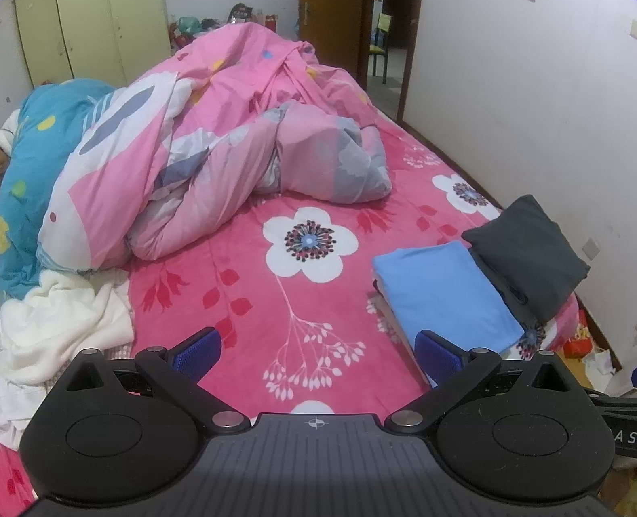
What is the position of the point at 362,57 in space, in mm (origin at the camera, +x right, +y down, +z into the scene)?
(416, -1900, 2368)

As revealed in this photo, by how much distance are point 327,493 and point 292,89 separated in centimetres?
104.6

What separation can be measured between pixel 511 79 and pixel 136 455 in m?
1.804

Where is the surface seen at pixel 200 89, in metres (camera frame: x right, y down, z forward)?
(-0.333, -0.480, 0.712)

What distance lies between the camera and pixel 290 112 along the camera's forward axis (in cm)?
75.6

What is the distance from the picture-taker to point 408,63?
5.925 ft

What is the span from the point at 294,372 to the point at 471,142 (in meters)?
1.716

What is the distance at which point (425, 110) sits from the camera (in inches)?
73.54

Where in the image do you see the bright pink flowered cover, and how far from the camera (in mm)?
[244,302], 660 mm

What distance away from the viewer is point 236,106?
78.1 cm

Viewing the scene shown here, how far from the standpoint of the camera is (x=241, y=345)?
23.52 inches

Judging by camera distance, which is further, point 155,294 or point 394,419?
point 155,294

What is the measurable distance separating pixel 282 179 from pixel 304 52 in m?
0.692

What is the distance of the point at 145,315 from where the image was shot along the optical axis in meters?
0.626

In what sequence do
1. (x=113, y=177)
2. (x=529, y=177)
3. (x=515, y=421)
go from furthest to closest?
1. (x=529, y=177)
2. (x=113, y=177)
3. (x=515, y=421)

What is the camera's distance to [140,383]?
79 mm

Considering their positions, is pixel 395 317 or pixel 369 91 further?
pixel 369 91

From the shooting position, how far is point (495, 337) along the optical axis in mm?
505

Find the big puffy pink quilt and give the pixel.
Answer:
[220, 128]
